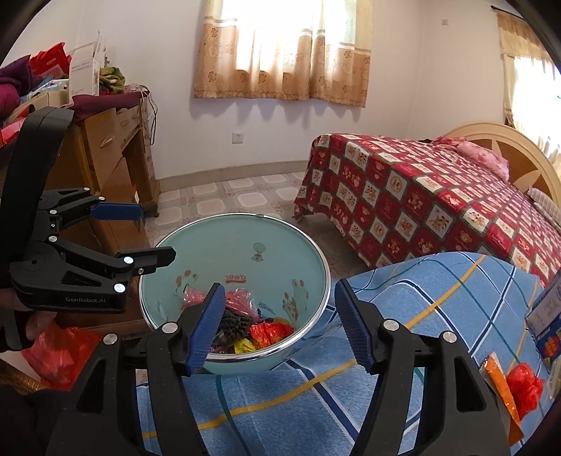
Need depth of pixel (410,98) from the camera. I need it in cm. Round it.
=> Roughly 193 cm.
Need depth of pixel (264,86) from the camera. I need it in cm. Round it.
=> Roughly 133 cm.
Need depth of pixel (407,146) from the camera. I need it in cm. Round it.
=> Roughly 94 cm.
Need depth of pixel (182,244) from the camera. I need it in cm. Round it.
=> Roughly 29 cm.
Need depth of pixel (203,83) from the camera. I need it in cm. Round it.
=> Roughly 113 cm.
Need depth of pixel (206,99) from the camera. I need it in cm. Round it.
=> Roughly 127 cm.
